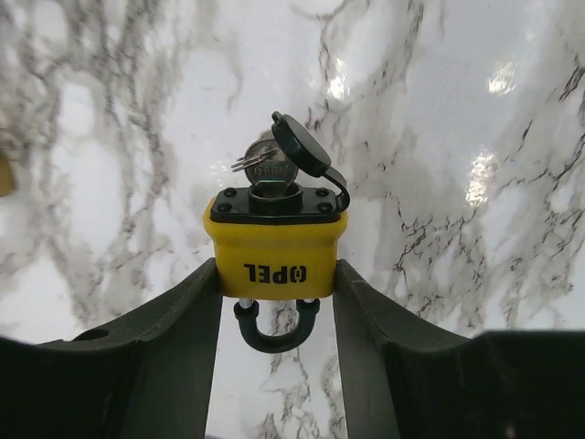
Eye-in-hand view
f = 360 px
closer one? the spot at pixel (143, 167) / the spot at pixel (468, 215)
spot at pixel (468, 215)
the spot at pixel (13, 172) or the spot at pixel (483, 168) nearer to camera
spot at pixel (483, 168)
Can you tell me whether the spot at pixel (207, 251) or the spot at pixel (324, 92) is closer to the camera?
spot at pixel (324, 92)
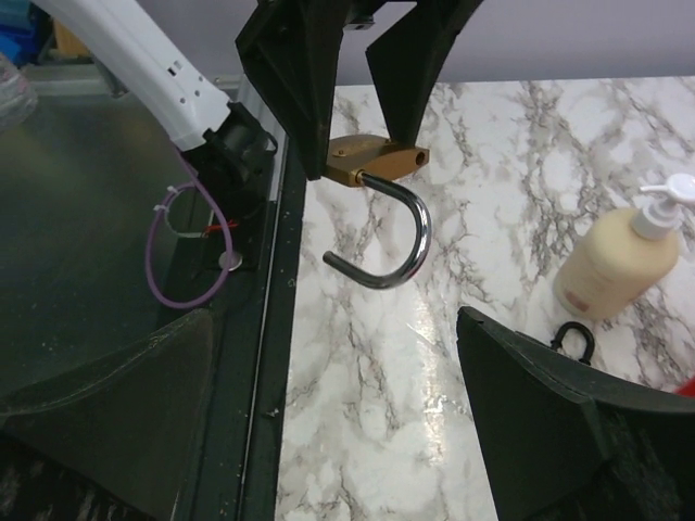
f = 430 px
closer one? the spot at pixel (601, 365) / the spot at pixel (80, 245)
spot at pixel (601, 365)
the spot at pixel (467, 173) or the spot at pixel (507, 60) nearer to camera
spot at pixel (467, 173)
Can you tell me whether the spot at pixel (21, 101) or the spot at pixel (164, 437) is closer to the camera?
spot at pixel (164, 437)
